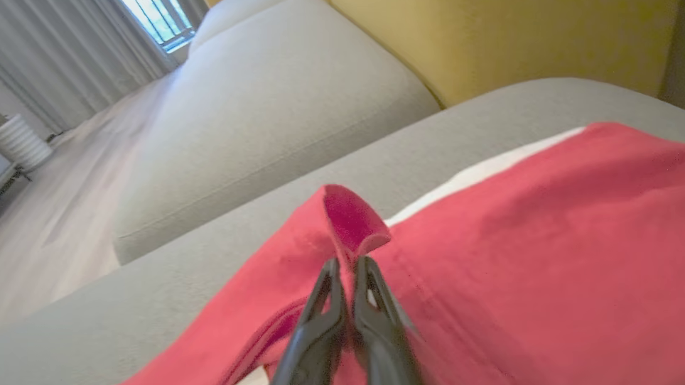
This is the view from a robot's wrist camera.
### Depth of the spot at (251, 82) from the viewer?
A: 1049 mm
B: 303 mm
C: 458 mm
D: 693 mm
D

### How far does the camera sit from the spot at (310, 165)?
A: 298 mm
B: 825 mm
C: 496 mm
C

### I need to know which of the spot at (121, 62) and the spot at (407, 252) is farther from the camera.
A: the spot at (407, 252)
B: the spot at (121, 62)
B

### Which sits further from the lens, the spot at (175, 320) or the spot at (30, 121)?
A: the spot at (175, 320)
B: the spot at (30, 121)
B

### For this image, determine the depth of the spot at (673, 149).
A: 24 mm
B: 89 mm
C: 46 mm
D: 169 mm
D

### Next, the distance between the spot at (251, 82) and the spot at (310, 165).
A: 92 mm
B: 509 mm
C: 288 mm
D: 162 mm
C

